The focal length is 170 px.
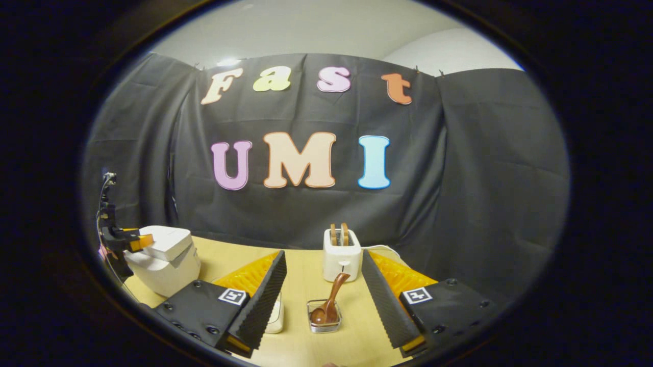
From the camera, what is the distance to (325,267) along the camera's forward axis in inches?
20.12

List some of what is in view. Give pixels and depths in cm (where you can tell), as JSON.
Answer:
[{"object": "toaster", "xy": [342, 257], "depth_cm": 48.5}, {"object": "holder", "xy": [324, 322]}, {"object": "cooker", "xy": [166, 259]}]

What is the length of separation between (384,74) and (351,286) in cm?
133.7

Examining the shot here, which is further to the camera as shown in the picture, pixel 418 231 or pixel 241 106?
pixel 418 231

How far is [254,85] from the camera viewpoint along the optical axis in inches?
28.47

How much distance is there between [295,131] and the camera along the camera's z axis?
2.592 feet

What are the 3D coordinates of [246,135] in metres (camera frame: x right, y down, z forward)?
(-0.428, -0.312, 0.759)

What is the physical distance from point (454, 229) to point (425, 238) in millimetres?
211

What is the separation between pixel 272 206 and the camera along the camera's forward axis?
82.1 centimetres

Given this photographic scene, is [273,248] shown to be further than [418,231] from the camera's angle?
No

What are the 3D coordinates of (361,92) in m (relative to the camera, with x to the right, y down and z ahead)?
(0.203, -0.637, 0.795)

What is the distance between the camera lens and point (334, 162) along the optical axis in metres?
0.817

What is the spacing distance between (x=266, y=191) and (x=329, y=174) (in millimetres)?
343

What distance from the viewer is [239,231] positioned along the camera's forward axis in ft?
2.690

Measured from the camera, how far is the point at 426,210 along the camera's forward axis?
0.829m

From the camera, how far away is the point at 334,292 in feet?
1.094

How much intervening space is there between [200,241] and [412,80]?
177.8 cm
